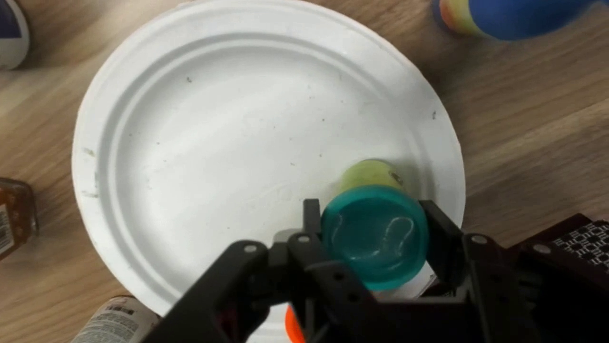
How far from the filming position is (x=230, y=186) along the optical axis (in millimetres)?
212

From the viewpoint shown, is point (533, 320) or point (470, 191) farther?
point (470, 191)

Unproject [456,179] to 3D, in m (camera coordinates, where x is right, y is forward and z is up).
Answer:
(0.077, 0.179, -0.003)

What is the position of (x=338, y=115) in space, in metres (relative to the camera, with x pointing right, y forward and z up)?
(0.018, 0.190, 0.032)

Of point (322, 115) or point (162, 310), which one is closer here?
point (322, 115)

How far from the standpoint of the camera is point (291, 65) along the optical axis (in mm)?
178

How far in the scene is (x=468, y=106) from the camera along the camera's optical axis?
0.186 meters

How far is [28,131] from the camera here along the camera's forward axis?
0.211m

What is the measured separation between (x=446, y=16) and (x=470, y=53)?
0.033m

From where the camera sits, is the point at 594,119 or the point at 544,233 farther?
the point at 544,233

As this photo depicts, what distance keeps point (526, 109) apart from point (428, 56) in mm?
60

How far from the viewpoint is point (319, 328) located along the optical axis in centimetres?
9.3

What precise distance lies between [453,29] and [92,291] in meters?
0.288

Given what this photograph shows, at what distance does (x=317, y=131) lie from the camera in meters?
0.195

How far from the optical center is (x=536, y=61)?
17.5cm

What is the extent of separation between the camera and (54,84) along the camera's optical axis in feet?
0.650

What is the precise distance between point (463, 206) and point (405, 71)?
0.259 ft

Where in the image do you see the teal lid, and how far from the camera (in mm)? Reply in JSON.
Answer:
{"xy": [376, 238], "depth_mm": 159}
